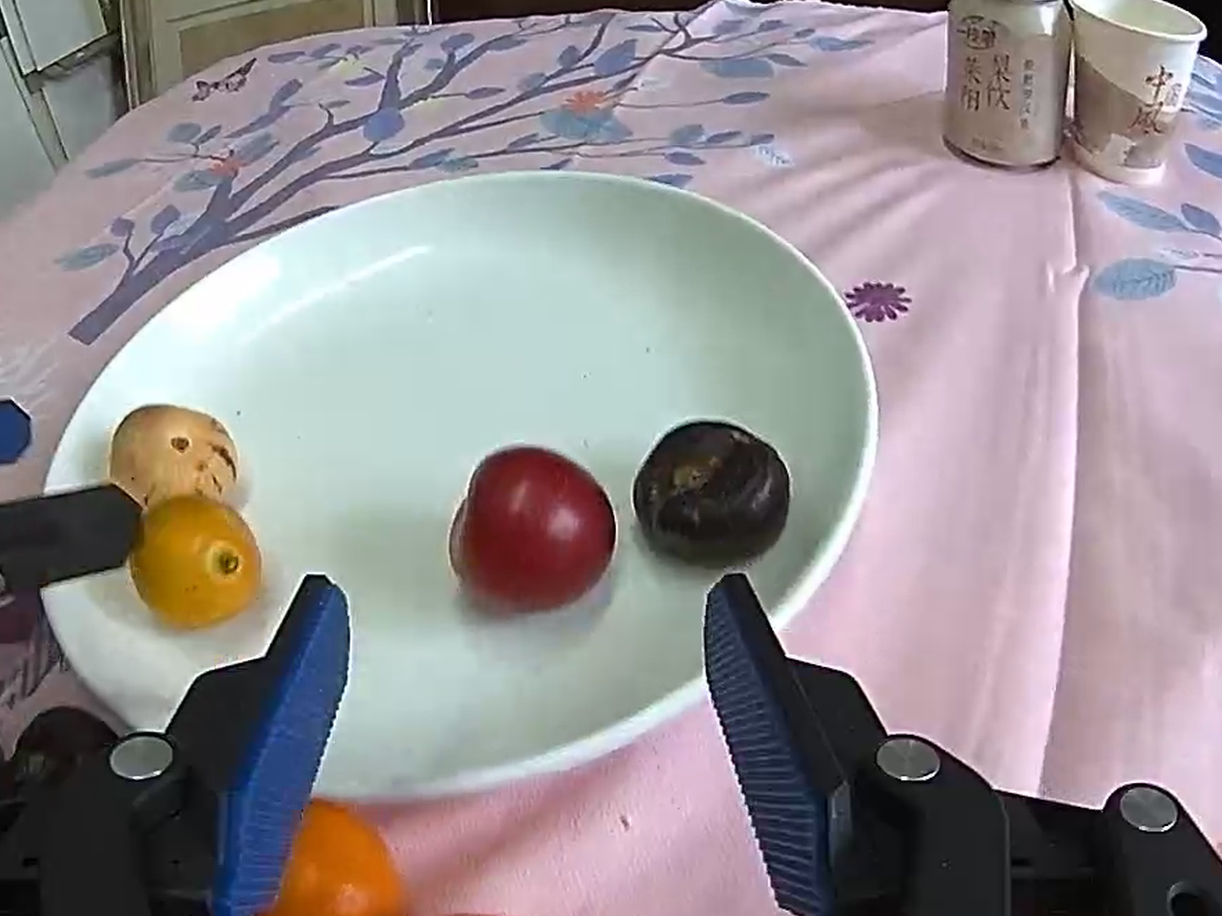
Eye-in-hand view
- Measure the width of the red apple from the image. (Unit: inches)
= 1.5
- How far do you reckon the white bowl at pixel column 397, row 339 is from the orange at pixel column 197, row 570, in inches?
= 5.4
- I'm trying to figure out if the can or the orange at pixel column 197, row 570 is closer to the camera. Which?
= orange
